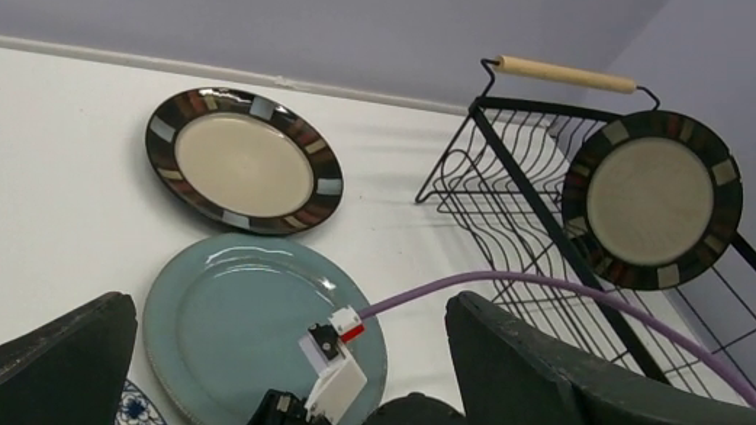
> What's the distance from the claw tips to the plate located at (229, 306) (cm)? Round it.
~36 cm
